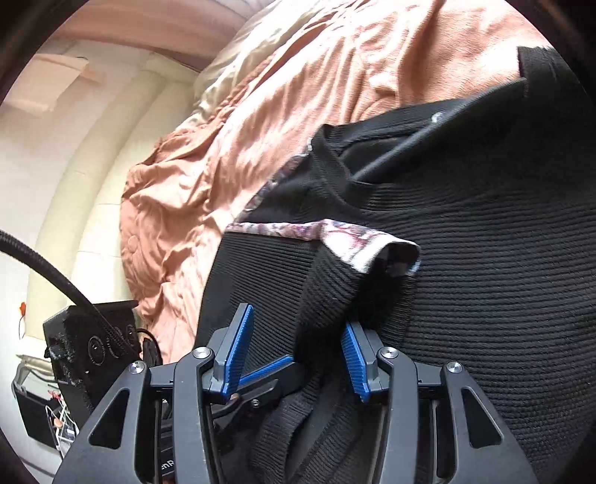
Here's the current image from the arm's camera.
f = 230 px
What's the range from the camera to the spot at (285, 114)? 27.2 cm
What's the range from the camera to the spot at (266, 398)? 11.0 cm
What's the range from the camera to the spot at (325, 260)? 11.6 cm
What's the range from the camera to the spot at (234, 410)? 9.3 cm
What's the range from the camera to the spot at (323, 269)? 11.5 cm
